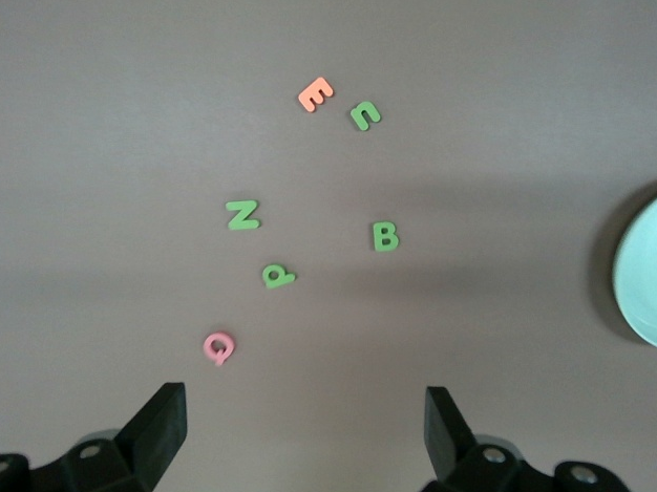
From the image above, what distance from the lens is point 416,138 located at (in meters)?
0.419

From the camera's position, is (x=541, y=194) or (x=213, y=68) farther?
(x=541, y=194)

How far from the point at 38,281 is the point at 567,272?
1.929 feet

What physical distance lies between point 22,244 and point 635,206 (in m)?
0.665

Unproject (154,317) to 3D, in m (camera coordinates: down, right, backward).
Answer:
(0.080, -0.195, -0.456)

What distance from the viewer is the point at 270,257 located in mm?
443

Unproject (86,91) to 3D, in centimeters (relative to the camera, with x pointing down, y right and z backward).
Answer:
(-15.4, -24.2, -40.7)

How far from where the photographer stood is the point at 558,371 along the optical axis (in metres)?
0.476

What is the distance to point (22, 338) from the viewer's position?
46.0 cm

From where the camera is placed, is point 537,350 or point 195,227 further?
point 537,350

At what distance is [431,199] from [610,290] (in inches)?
9.21

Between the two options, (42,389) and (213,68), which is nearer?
(213,68)

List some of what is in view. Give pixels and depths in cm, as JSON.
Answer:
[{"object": "desk", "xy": [496, 122], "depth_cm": 41.7}]

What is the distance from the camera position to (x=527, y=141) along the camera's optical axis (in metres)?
0.421

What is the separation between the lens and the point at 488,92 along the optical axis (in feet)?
1.347

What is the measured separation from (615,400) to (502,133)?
35.4cm

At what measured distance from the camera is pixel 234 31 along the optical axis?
0.397 m

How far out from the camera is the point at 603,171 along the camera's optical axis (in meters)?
0.428
